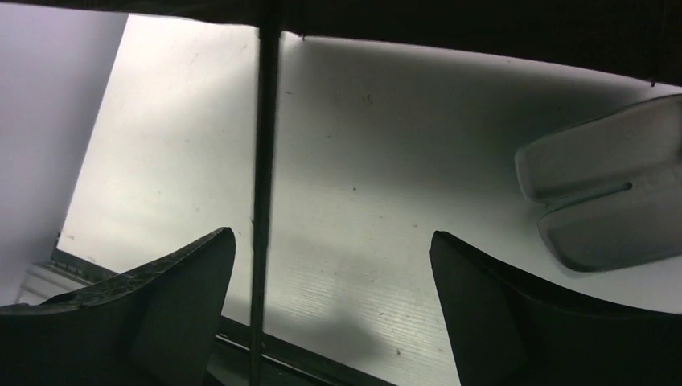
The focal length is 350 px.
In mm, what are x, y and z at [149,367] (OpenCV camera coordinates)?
(-44, 41, 81)

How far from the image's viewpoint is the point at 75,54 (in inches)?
25.33

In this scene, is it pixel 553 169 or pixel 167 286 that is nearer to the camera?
pixel 167 286

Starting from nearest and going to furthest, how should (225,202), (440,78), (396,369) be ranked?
(396,369) → (440,78) → (225,202)

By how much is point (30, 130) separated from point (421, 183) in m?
0.670

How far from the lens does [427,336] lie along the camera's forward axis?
418 millimetres

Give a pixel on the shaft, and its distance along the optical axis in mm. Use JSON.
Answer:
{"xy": [264, 161], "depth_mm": 526}

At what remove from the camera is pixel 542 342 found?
68mm

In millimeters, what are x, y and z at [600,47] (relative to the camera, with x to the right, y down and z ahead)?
(305, -169, 402)

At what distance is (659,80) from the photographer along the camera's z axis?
38.6 centimetres

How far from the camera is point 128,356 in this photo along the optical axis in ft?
0.238

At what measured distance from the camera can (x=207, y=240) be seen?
4.89 inches

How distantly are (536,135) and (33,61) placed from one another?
0.790m

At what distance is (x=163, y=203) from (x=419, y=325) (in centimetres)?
43.9

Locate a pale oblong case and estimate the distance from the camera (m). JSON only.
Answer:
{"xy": [603, 185], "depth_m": 0.363}

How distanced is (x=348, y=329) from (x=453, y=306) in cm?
35.7

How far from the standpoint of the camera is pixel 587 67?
41.2 centimetres

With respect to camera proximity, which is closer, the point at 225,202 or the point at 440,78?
the point at 440,78

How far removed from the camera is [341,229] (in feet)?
1.550
